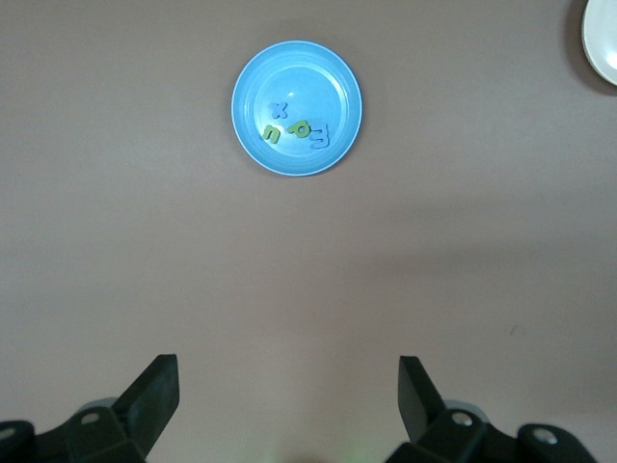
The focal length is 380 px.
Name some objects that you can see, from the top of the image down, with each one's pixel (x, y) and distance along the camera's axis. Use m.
- blue plate: [296, 105]; 0.585 m
- blue letter: [279, 108]; 0.586 m
- green letter: [302, 128]; 0.590 m
- blue letter: [319, 132]; 0.590 m
- green letter: [272, 133]; 0.591 m

